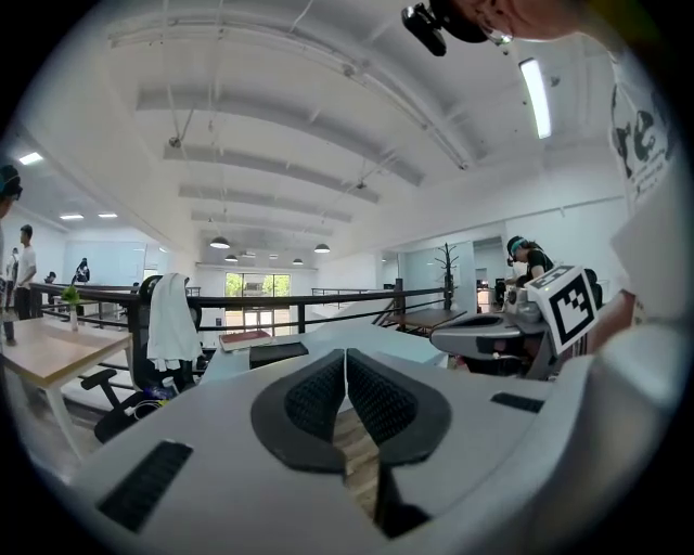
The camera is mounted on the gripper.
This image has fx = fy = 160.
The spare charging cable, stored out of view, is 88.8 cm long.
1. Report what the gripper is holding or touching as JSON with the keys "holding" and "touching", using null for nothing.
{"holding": null, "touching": null}
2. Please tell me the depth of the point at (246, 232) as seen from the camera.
18.7 feet
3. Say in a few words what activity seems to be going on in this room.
People using or testing hand-held grippers
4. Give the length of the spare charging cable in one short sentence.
The spare charging cable is 88.8 cm long.
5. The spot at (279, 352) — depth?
2.1 feet
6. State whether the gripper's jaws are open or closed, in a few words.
Closed, or very nearly closed
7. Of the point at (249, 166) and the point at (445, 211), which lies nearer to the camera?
the point at (249, 166)
